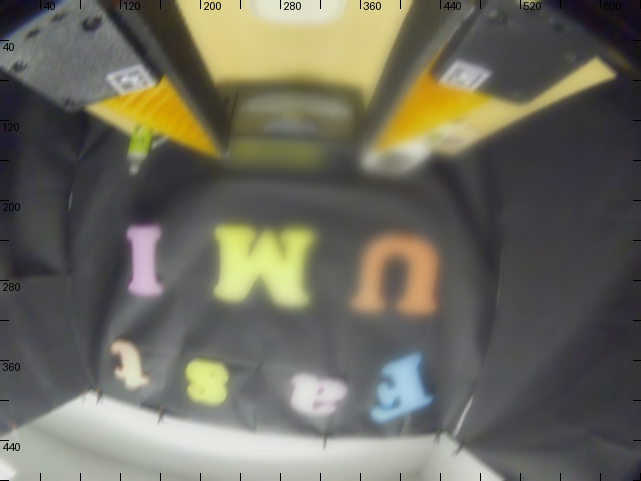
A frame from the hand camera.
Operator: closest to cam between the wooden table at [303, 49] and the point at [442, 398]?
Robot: the wooden table at [303, 49]
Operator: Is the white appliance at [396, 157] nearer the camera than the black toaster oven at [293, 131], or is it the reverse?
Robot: the black toaster oven
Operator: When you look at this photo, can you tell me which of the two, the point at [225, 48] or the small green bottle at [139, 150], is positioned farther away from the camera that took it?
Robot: the small green bottle at [139, 150]
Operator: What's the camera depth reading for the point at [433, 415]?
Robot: 1029 millimetres
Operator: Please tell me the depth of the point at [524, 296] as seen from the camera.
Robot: 817 millimetres
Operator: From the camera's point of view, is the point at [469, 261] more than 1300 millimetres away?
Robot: no
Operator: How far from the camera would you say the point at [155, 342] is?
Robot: 986 millimetres
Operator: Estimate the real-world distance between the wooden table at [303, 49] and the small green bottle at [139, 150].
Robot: 513 millimetres
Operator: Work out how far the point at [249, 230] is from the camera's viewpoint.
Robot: 934 millimetres
